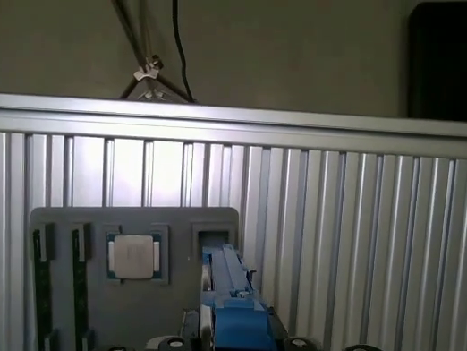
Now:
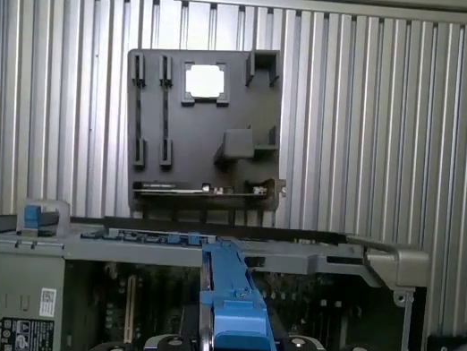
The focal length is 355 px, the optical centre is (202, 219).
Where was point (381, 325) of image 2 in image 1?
out of view
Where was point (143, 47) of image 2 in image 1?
[52, 202]
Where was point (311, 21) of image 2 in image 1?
[284, 158]
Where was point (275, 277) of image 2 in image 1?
out of view
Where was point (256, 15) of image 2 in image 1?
[208, 152]
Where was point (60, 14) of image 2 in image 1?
out of view
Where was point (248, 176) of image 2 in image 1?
out of view
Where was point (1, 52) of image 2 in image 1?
out of view
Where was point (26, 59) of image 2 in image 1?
out of view
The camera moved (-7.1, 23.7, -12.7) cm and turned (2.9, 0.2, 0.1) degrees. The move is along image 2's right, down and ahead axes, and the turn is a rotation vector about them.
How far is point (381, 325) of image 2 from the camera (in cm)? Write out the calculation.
Match in image 1: out of view, so can't triangulate
Depth ~ 38.2 cm
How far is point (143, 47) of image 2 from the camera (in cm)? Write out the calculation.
Match in image 1: (52, 202)
Lens distortion: small
Corrected for the turn = (52, 202) rotated by (-2.9, -0.2, -0.1) degrees = (51, 220)
Parallax in y = 220 - 47 = 173 px
Pixels from centre = 220 - 219 = 1 px
Depth = (focal length * move down - pixels from centre * move ahead) / parallax = (355 * 23.7 - 1 * (-12.7)) / 173 = (8413.5 - (-12.7)) / 173 = 8426.2 / 173 = 48.7 cm
